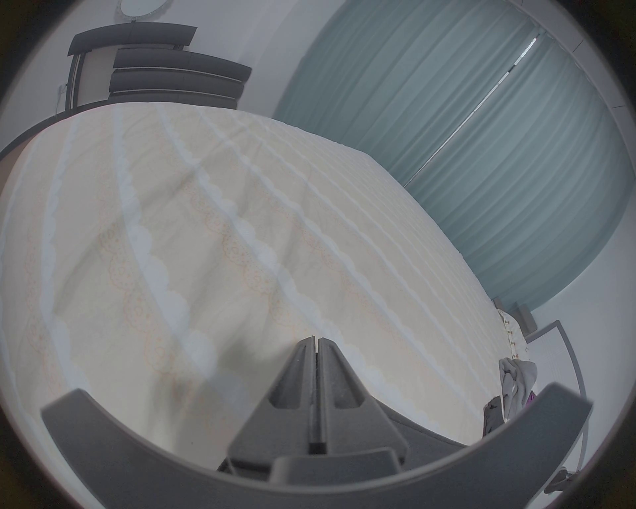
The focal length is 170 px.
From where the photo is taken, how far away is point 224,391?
7.1 cm

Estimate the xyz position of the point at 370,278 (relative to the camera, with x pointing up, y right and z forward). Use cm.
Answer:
(-2.9, 6.4, 19.9)

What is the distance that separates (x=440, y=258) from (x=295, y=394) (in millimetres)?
561

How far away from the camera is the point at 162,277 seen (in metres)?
0.08

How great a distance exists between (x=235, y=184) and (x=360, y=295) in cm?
17.8

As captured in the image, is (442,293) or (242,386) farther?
(442,293)

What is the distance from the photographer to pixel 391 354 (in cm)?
14.7

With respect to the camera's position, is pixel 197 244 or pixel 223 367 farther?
pixel 197 244

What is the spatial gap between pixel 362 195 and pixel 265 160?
226 mm

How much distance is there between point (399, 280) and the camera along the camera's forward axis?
23.6cm

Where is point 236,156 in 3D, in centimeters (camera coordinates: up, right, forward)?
(13.5, -11.0, 20.4)

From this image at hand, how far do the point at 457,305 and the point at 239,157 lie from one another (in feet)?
1.73

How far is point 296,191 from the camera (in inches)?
8.84

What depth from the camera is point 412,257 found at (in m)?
0.32

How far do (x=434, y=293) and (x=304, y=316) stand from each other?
0.932 feet

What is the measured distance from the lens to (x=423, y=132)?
0.99 metres

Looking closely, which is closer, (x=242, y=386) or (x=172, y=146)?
(x=242, y=386)

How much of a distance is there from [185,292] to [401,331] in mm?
207

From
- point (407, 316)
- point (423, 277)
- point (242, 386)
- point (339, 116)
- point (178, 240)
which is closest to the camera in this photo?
point (242, 386)

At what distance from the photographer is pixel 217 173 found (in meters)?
0.16

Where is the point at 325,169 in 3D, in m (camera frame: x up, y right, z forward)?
(0.183, 0.019, 0.348)

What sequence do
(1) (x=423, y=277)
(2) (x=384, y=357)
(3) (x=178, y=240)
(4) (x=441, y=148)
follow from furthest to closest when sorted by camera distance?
(4) (x=441, y=148) → (1) (x=423, y=277) → (2) (x=384, y=357) → (3) (x=178, y=240)

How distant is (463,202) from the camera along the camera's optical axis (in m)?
1.03
